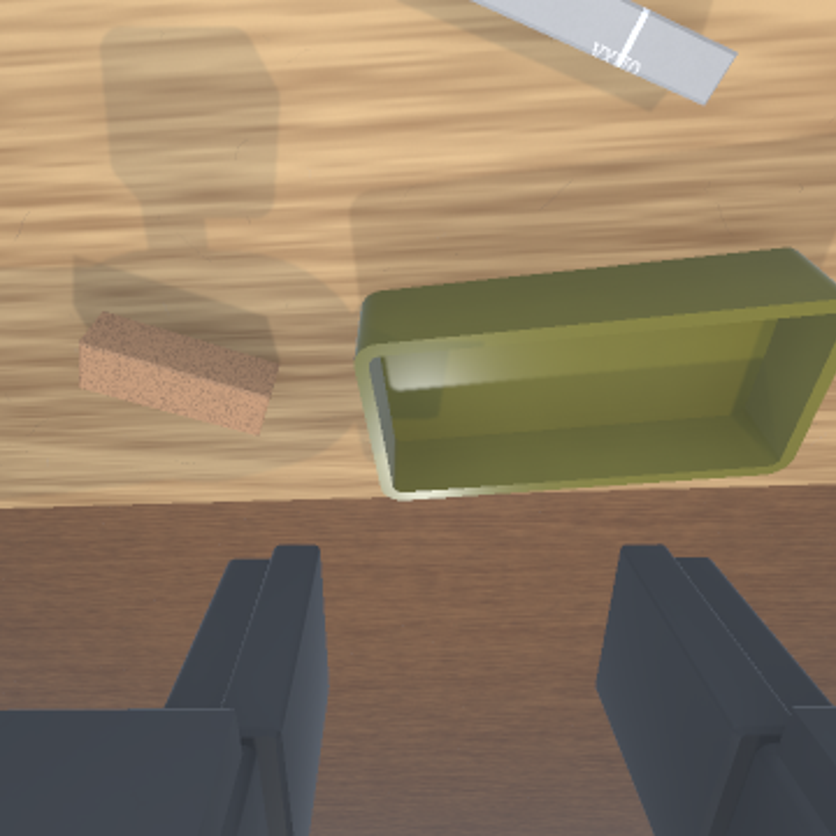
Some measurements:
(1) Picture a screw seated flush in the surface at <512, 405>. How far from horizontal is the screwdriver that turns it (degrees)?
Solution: 90 deg
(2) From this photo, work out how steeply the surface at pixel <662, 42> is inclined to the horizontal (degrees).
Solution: 0 deg
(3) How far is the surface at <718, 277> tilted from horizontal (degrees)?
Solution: 90 deg
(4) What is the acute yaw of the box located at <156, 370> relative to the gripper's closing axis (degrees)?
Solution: 21 deg
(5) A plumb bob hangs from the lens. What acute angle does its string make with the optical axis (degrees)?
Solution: 42 deg
